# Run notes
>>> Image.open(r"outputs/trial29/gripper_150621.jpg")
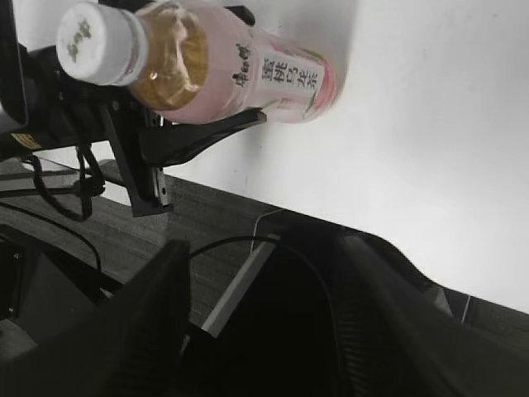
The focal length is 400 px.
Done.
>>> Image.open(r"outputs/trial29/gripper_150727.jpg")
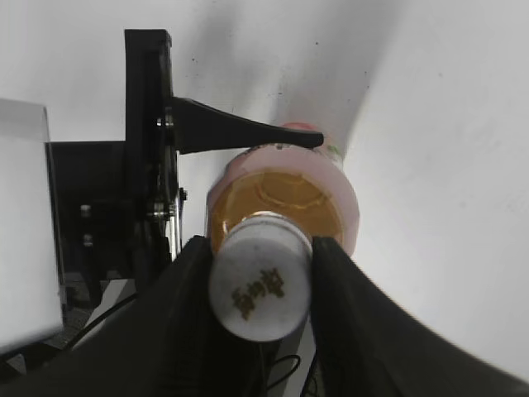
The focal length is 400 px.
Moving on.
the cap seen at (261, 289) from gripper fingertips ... 1.3 centimetres
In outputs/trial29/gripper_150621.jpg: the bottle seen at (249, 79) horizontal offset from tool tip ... 0.4 centimetres to the left
